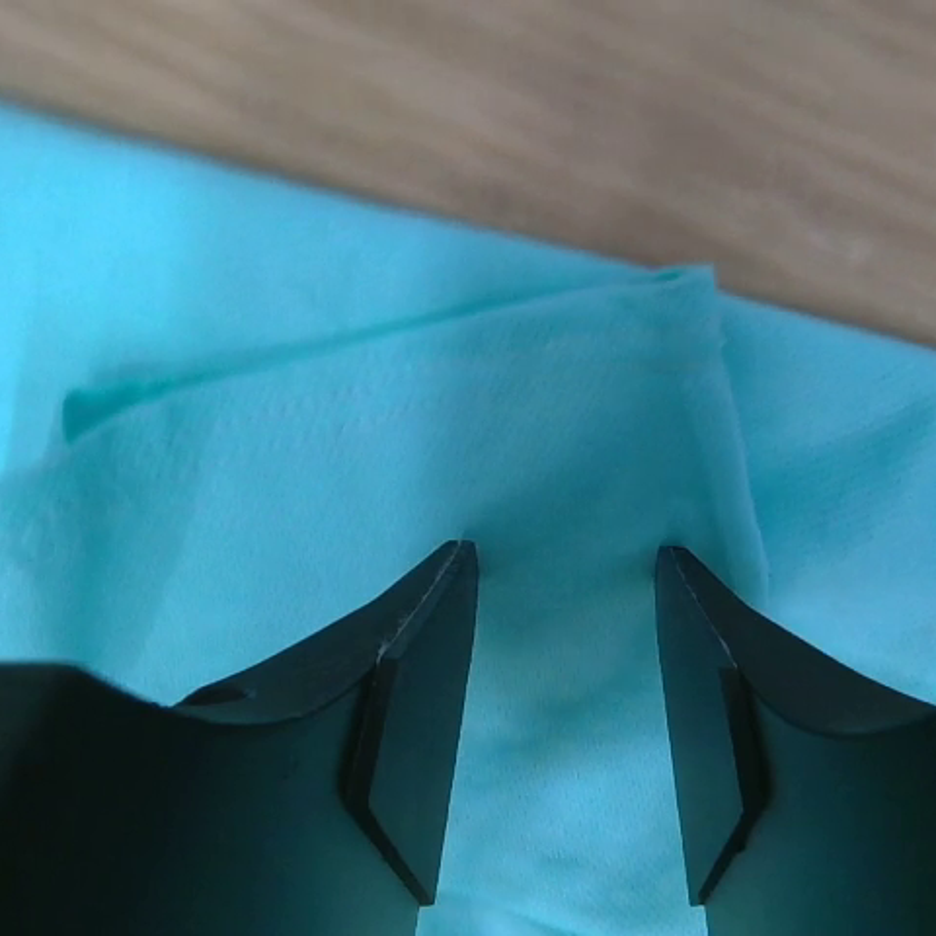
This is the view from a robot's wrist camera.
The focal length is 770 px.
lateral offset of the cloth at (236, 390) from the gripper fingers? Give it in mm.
Left 62 mm.
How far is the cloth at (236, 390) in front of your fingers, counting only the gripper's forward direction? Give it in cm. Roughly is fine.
About 2 cm.
